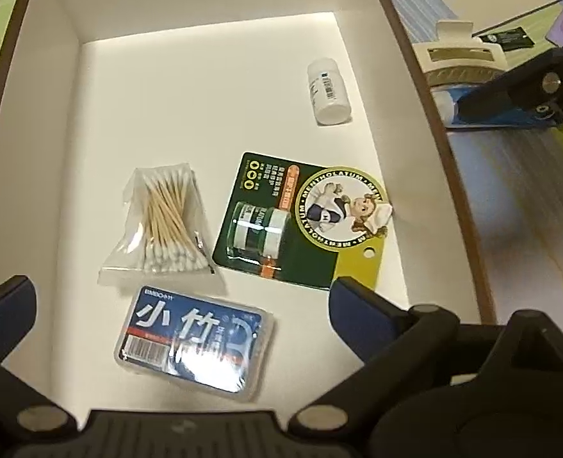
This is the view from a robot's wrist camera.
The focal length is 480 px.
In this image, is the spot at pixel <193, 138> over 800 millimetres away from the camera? Nope
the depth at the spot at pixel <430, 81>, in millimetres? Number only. 360
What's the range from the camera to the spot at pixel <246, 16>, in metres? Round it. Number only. 0.40
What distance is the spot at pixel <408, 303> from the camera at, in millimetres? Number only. 307
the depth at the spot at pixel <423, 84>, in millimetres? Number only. 237
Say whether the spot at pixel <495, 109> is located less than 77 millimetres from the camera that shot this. Nope
